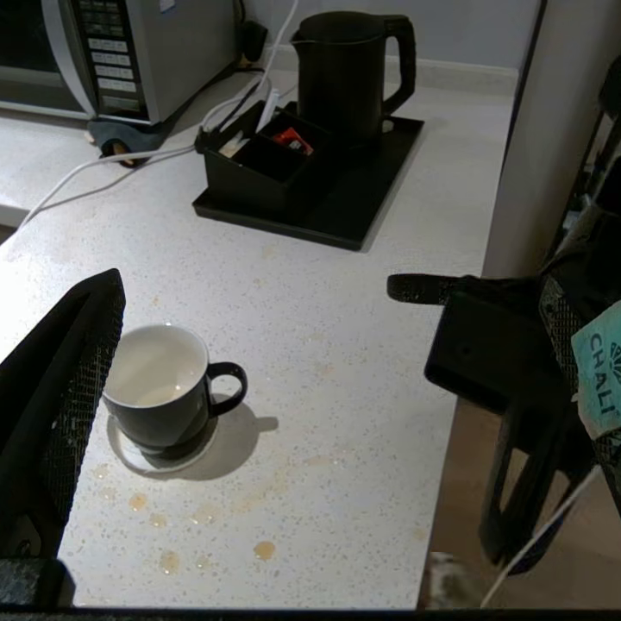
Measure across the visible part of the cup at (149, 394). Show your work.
True size ≈ 9.1 cm
Opposite edges: (117, 422), (206, 348)
Size in pixels = √((206 − 117)² + (422 − 348)²) = 116 px
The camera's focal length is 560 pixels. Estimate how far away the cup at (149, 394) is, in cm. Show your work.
Depth = focal length × true size / size in pixels = 560 × 9.1 / 116 = 43.9 cm
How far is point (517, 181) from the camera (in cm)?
111.8
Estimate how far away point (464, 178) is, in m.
0.834
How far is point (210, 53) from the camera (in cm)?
100.9
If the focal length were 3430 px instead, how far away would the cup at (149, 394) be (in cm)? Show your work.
Depth = focal length × true size / size in pixels = 3430 × 9.1 / 116 = 269.1 cm
